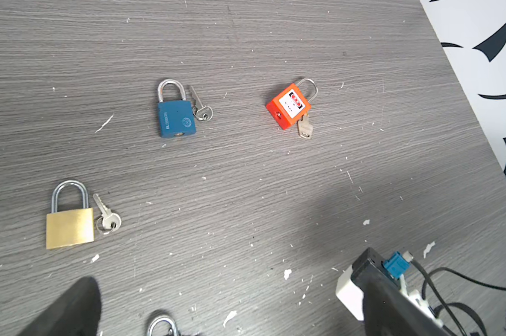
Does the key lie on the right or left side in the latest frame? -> left
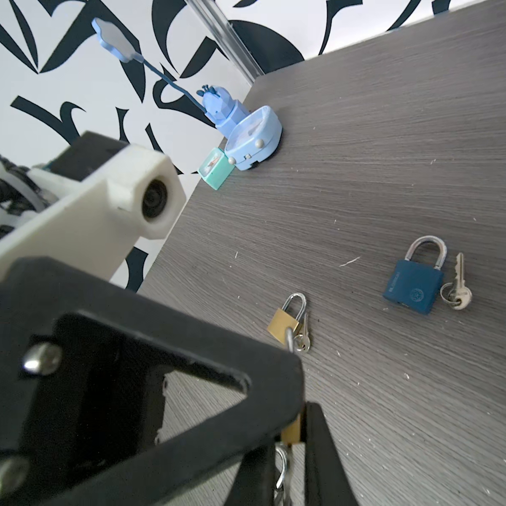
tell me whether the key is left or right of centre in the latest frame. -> right
